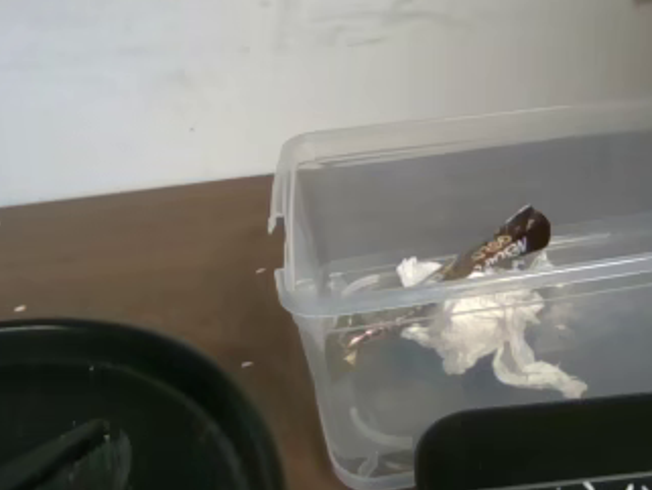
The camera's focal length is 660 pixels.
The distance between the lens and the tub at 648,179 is 0.448 m.
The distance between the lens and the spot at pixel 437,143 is 0.424 m.
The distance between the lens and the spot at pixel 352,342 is 0.275 m.
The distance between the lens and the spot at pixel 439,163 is 0.427 m.
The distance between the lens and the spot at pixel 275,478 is 0.303 m.
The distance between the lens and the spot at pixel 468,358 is 0.290 m.
